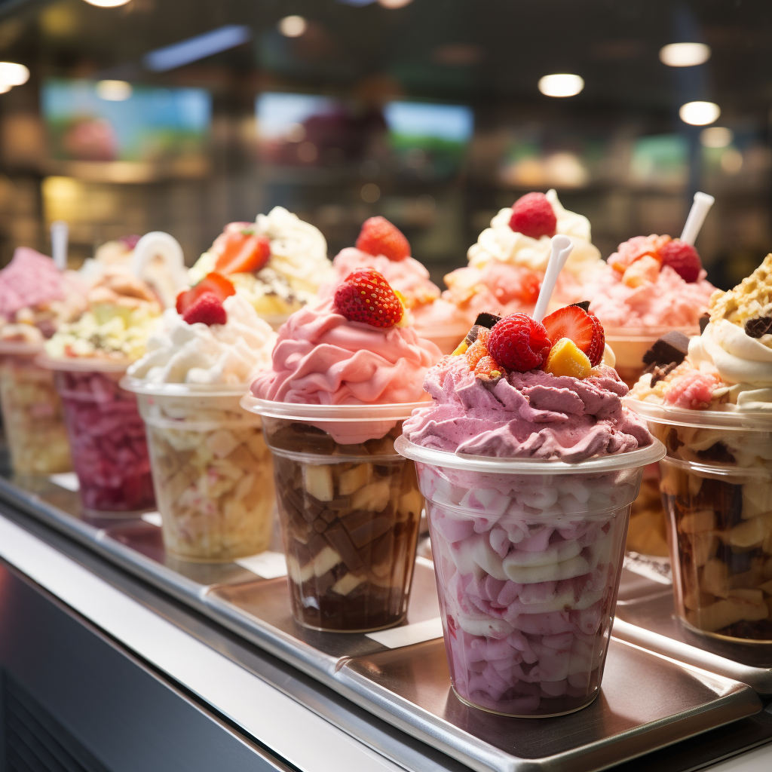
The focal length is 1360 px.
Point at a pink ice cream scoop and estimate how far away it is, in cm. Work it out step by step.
Pixel: (524, 415)
Edges: (418, 410), (642, 424)
Size in pixels = sqrt((642 - 418)**2 + (424 - 410)**2) = 224 px
Physical size ~ 9.1 cm
Depth = focal length * physical size / size in pixels = 1360 * 9.1 / 224 = 55.2 cm
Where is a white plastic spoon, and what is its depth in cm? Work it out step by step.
Pixel: (552, 274)
Edges: (537, 320), (565, 236)
Size in pixels = sqrt((565 - 537)**2 + (320 - 236)**2) = 89 px
Physical size ~ 3.8 cm
Depth = focal length * physical size / size in pixels = 1360 * 3.8 / 89 = 58.1 cm
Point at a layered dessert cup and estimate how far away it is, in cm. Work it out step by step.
Pixel: (528, 507)
Edges: (525, 716), (528, 318)
Size in pixels = sqrt((528 - 525)**2 + (716 - 318)**2) = 398 px
Physical size ~ 16.1 cm
Depth = focal length * physical size / size in pixels = 1360 * 16.1 / 398 = 55.0 cm
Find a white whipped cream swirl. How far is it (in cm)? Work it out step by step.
Pixel: (208, 349)
Edges: (130, 367), (275, 335)
Size in pixels = sqrt((275 - 130)**2 + (367 - 335)**2) = 148 px
Physical size ~ 8.3 cm
Depth = focal length * physical size / size in pixels = 1360 * 8.3 / 148 = 76.3 cm
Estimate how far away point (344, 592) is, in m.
0.653
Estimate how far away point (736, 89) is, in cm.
86.9
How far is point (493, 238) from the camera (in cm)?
77.6
